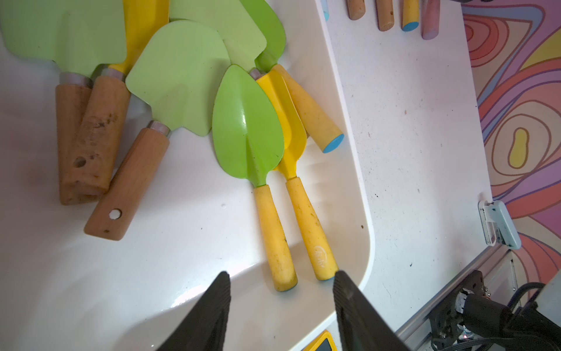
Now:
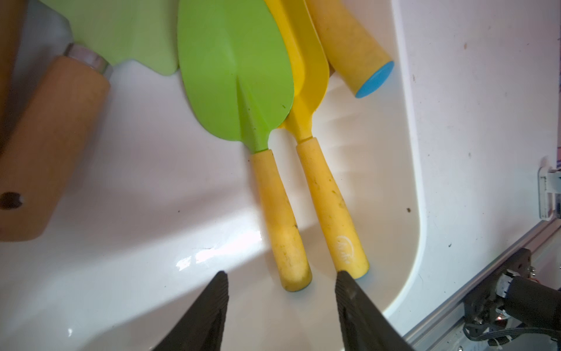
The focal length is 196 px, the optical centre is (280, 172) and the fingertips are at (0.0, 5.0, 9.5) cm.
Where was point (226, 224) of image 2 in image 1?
[234, 240]
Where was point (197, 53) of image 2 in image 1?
[223, 123]
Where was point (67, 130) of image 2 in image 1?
[147, 171]
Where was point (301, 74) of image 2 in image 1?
[289, 136]
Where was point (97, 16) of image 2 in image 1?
[167, 104]
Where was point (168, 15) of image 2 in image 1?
[207, 101]
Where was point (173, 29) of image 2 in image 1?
[209, 108]
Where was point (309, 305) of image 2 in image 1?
[295, 304]
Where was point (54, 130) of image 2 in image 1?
[141, 172]
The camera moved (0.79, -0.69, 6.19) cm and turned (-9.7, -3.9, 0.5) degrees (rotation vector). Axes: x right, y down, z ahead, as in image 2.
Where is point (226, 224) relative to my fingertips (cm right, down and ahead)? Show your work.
In image 1: (234, 240)
Lens distortion: small
Without the rotation = (234, 240) rotated by (9.7, 3.9, -0.5) degrees = (250, 204)
Disparity in x = 250 - 226 = 24 px
Pixels from centre = 250 - 280 = -30 px
Depth = (focal length * move right - pixels from centre * move ahead) / disparity = (196 * 0.79 - (-30) * 6.19) / 24 = (154.84 - (-185.7)) / 24 = 340.54 / 24 = 14.2 cm
Right of the camera ~ -4.0 cm
Down from the camera ~ 3.5 cm
Offset = (right, down, depth) - fingertips = (-4.0, 3.5, 14.2) - (0.0, 5.0, 9.5) = (-4.0, -1.5, 4.7) cm
Between the fingers? no
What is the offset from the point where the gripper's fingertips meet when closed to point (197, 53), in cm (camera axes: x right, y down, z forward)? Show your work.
In image 1: (223, 123)
Lens distortion: small
Without the rotation = (223, 123) rotated by (9.7, 3.9, -0.5) degrees = (234, 88)
Disparity in x = 234 - 197 = 37 px
Pixels from centre = 234 - 280 = -46 px
Depth = (focal length * move right - pixels from centre * move ahead) / disparity = (196 * 0.79 - (-46) * 6.19) / 37 = (154.84 - (-284.74)) / 37 = 439.58 / 37 = 11.9 cm
Right of the camera ~ -5.1 cm
Down from the camera ~ -6.8 cm
Offset = (right, down, depth) - fingertips = (-5.1, -6.8, 11.9) - (0.0, 5.0, 9.5) = (-5.1, -11.8, 2.4) cm
Between the fingers? no
